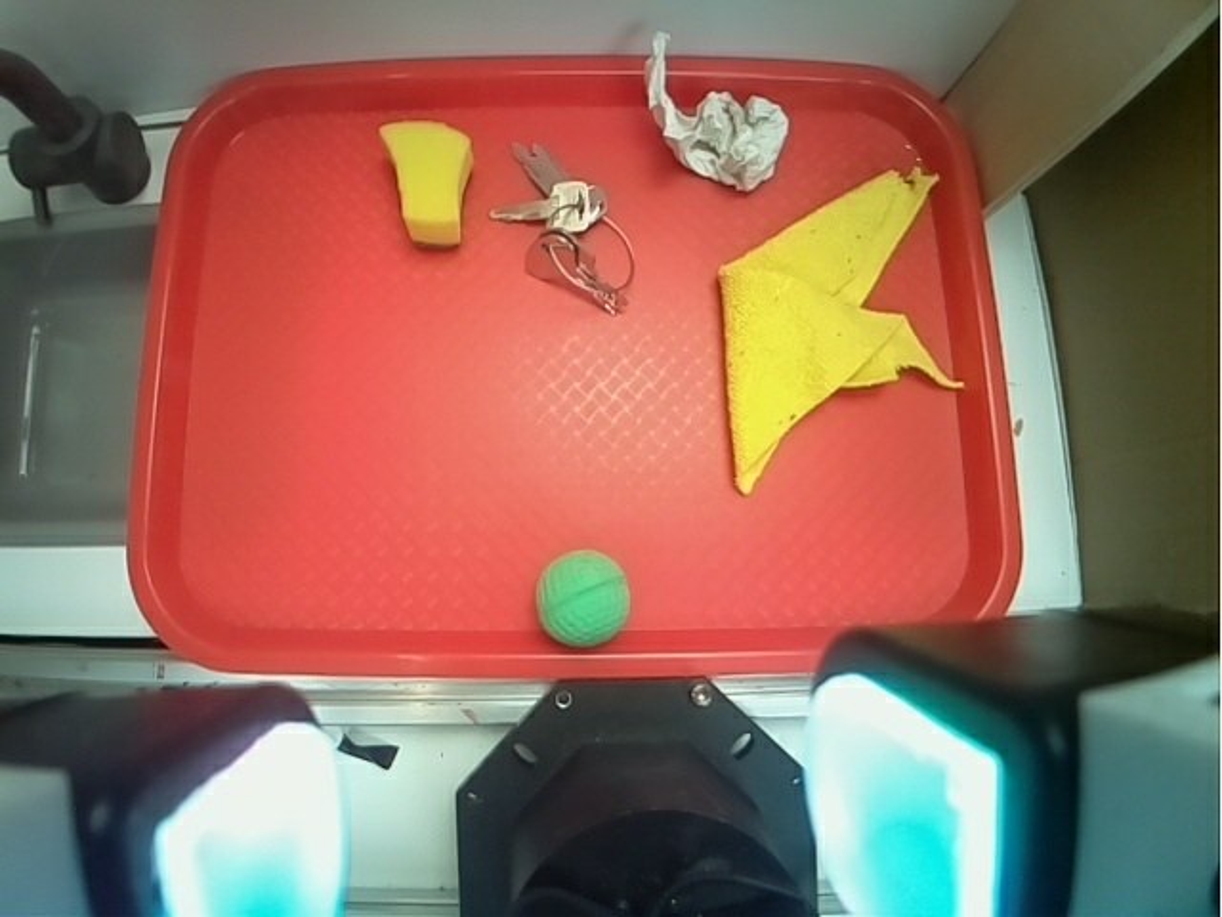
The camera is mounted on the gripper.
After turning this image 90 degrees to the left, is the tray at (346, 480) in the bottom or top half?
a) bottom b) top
a
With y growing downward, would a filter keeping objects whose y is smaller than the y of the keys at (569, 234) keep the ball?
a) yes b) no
b
